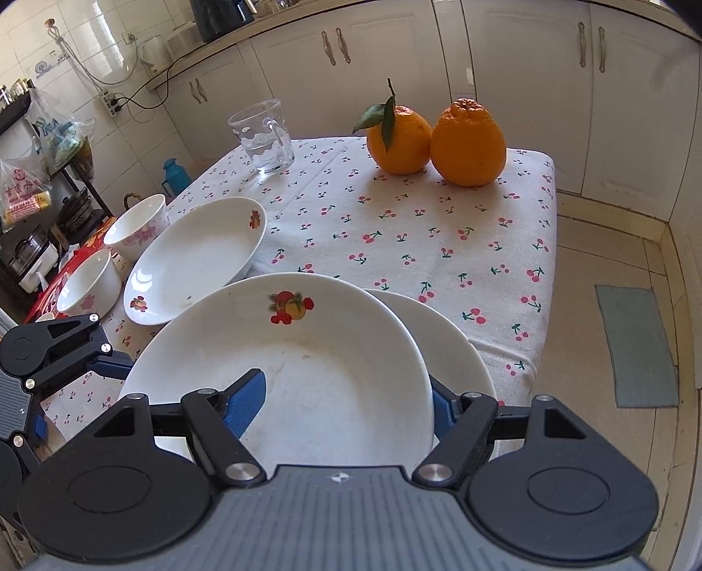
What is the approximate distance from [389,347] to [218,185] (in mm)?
463

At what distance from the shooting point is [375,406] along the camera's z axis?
139 millimetres

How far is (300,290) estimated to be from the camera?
0.565 feet

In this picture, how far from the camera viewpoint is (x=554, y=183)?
30.0 centimetres

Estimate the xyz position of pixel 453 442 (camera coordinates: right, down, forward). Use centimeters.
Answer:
(2.6, 3.3, 6.8)

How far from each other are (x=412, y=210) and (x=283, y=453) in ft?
0.838

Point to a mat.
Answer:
[636,343]

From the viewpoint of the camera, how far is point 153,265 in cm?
35.0

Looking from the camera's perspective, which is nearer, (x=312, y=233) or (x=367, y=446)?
(x=367, y=446)

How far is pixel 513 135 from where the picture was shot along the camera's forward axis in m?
0.854

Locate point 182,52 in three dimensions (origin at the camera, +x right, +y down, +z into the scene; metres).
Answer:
(-0.834, -1.314, 1.201)

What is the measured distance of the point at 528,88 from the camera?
697 millimetres

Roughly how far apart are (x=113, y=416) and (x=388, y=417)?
10.3 centimetres

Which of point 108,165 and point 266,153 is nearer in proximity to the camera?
point 266,153

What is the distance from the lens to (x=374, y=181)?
363 millimetres

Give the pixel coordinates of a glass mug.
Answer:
(263, 136)

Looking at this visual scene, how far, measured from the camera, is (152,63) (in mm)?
1237

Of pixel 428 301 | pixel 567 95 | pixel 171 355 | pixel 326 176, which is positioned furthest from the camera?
pixel 567 95

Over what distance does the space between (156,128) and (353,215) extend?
1.861m
